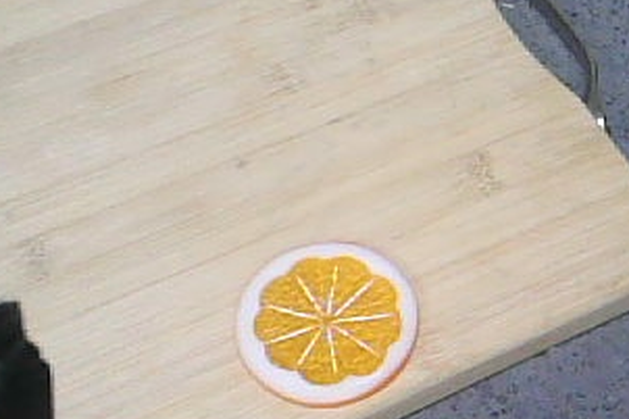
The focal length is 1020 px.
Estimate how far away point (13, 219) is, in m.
0.360
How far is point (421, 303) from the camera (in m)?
0.332
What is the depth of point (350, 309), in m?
0.328
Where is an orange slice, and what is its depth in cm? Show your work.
Location: (330, 317)
Opposite edges: (238, 324), (417, 324)
Apparent span = 417 − 238 = 179 px
Real span ≈ 5.8 cm
Depth = focal length × real span / apparent span = 1020 × 5.8 / 179 = 33.1 cm
